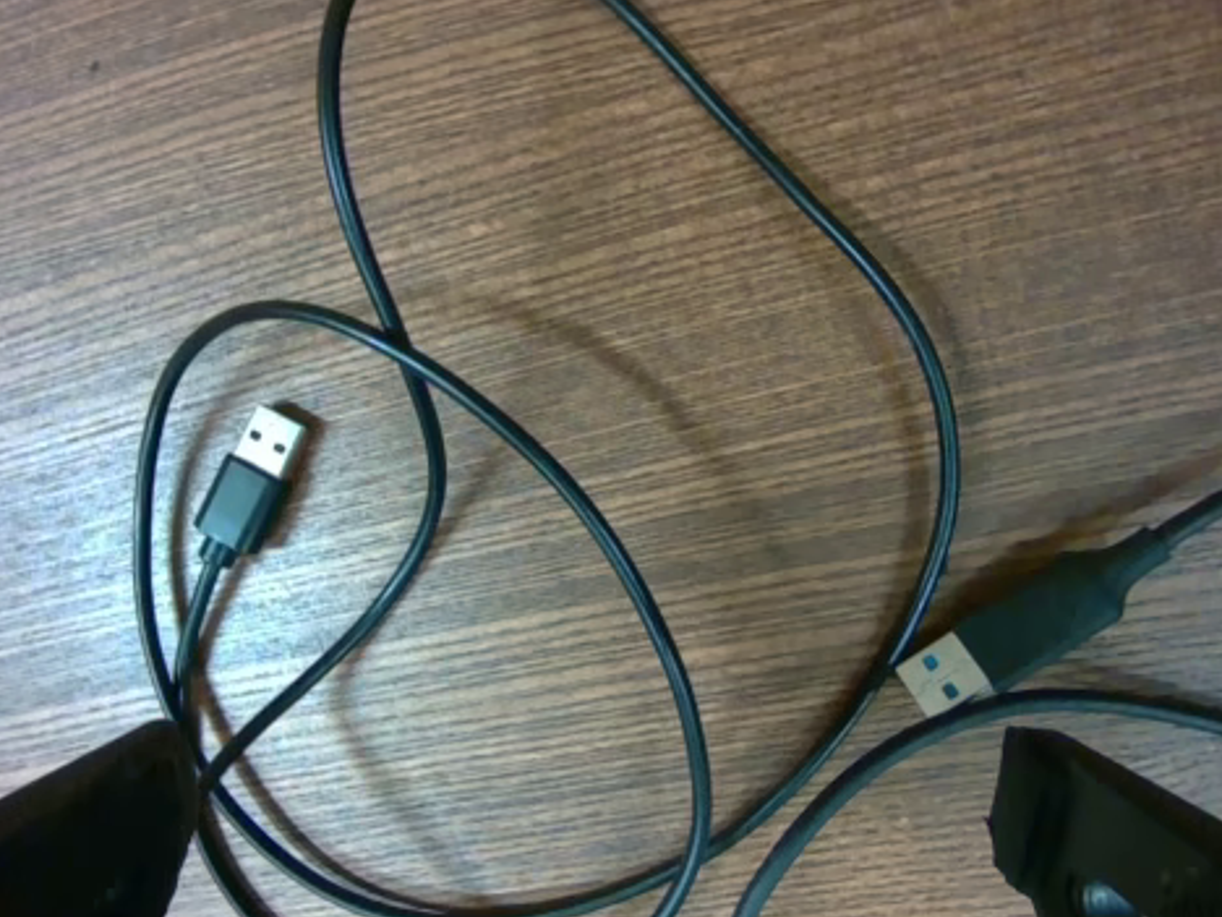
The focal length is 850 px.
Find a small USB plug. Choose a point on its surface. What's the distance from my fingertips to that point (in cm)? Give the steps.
Where the fingertips would meet: pixel (606, 768), depth ≈ 9.5 cm
Small USB plug: pixel (236, 521), depth ≈ 17.8 cm
Ahead = object depth - fingertip depth = 17.8 - 9.5 = 8.3 cm
Right of the fingertips ≈ -7.8 cm
Down from the fingertips ≈ -2.1 cm
Straight-line distance = sqrt(ahead^2 + right^2 + down^2) = sqrt(8.3^2 + (-7.8)^2 + (-2.1)^2) = 11.6 cm
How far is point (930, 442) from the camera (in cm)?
16.2
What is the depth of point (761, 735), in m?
0.17
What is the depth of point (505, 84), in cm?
17.4
